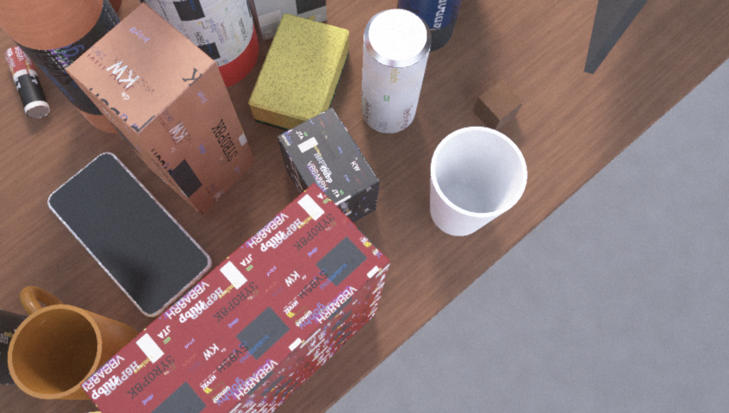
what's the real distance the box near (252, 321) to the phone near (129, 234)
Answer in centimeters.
28.0

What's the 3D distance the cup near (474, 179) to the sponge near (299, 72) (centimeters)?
18.9

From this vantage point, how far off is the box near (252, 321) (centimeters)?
33.6

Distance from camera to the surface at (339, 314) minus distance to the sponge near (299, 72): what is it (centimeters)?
-22.5

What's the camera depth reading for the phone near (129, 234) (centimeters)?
56.8

